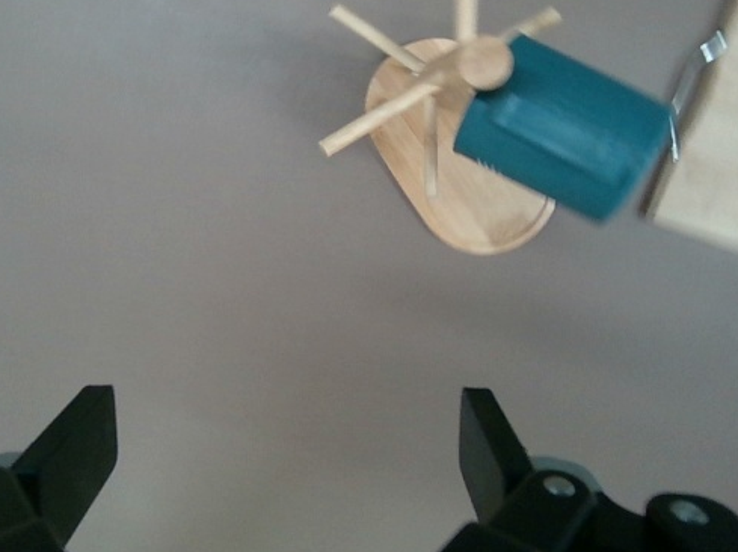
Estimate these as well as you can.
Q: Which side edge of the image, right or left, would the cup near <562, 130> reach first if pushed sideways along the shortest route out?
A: right
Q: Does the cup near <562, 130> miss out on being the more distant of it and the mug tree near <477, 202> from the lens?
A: yes
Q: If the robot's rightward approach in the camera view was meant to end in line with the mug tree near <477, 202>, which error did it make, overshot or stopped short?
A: stopped short
